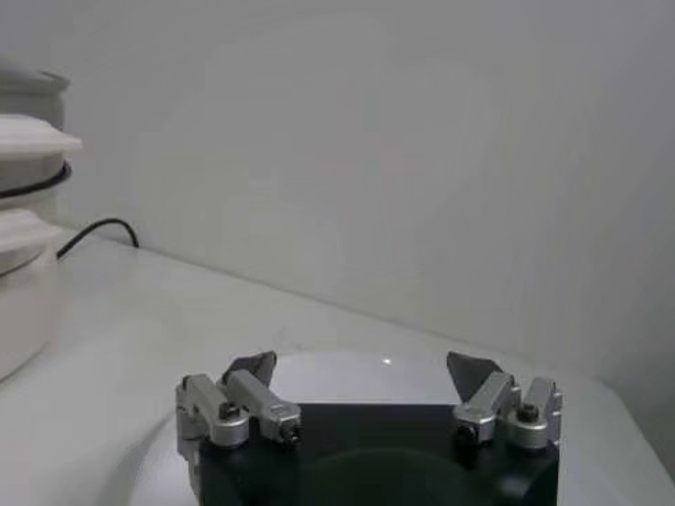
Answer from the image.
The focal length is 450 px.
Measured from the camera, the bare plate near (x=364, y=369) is 42 cm away.
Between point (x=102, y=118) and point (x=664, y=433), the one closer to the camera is point (x=664, y=433).
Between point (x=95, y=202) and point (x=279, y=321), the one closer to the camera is point (x=279, y=321).
